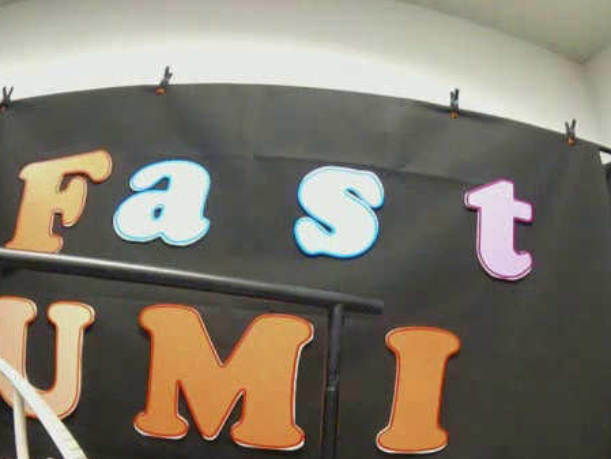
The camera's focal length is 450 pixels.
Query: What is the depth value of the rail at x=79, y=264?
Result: 35.1 centimeters
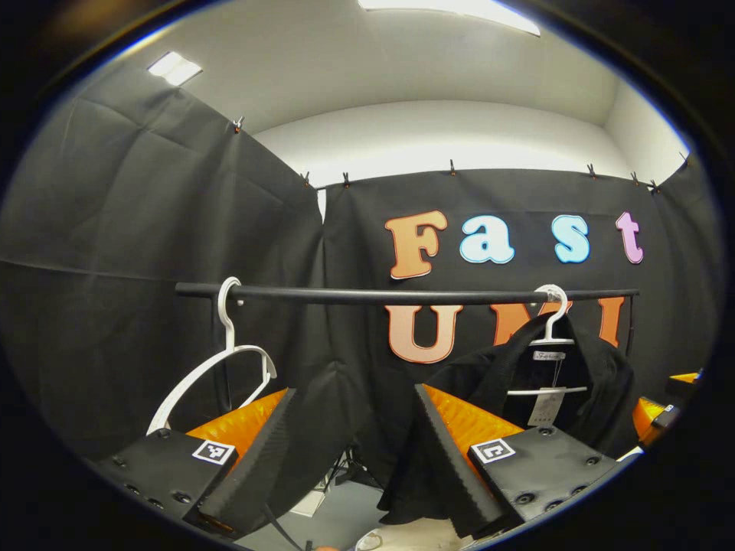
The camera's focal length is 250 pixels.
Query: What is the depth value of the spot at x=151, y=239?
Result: 40.5 centimeters
